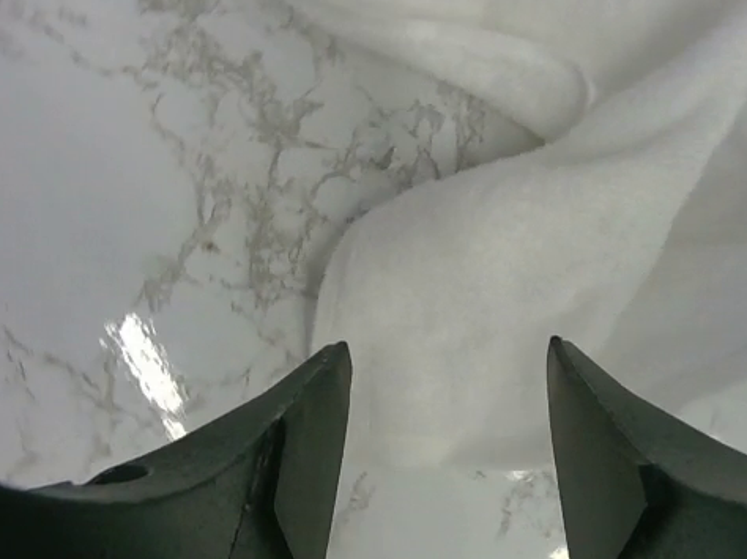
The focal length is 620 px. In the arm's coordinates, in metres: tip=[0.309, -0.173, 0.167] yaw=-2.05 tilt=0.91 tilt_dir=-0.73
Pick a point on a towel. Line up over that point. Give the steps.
Towel: at (733, 191)
Spot straight below the gripper: (353, 314)
Error right in the picture ≈ 0.233 m
Error up in the picture ≈ 0.069 m
Picture right, in the arm's axes = (cos(yaw), sin(yaw)) = (cos(-2.05), sin(-2.05)) = (-0.461, -0.887)
Picture up, in the arm's axes = (-sin(yaw), cos(yaw)) = (0.887, -0.461)
Move = error right * picture right + error up * picture up = 0.233 * (-0.461, -0.887) + 0.069 * (0.887, -0.461) = (-0.046, -0.238) m
Target = tip + move = (0.309, -0.173) + (-0.046, -0.238) = (0.263, -0.411) m
Length of the move = sqrt((-0.046)^2 + (-0.238)^2) = 0.242 m
Lined up before the move (within 0.02 m)? 0.242 >= 0.02, so no
